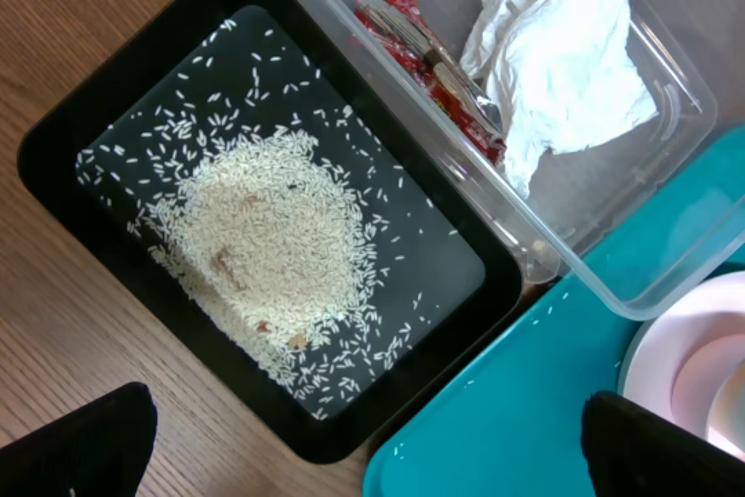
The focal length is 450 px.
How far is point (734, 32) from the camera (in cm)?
32.4
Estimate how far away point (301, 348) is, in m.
0.318
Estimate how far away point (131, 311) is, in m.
0.308
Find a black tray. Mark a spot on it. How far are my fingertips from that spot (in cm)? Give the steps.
Where the fingertips would meet: pixel (367, 408), depth ≈ 9.5 cm
Black tray: pixel (98, 105), depth ≈ 27.4 cm
Ahead = object depth - fingertip depth = 27.4 - 9.5 = 17.9 cm
Right of the fingertips ≈ -16.8 cm
Down from the fingertips ≈ -12.3 cm
Straight-line distance = √(ahead² + right² + down²) = √(17.9² + (-16.8)² + (-12.3)²) = 27.5 cm
